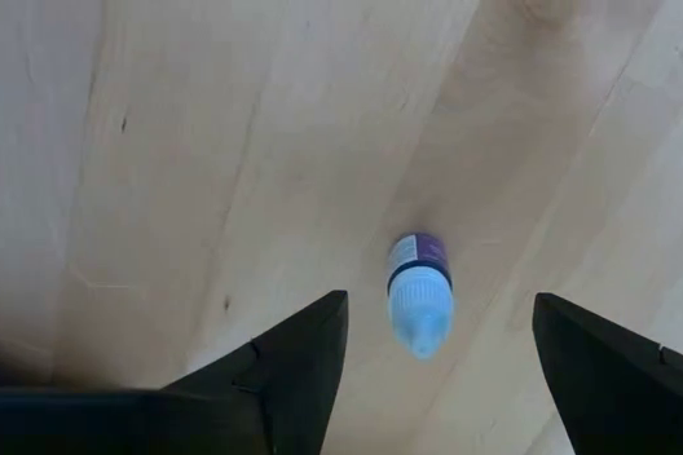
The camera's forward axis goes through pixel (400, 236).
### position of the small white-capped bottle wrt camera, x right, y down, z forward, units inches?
[0.2, 0.6, 4.3]

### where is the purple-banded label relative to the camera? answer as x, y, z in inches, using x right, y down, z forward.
[0.2, 0.1, 5.0]

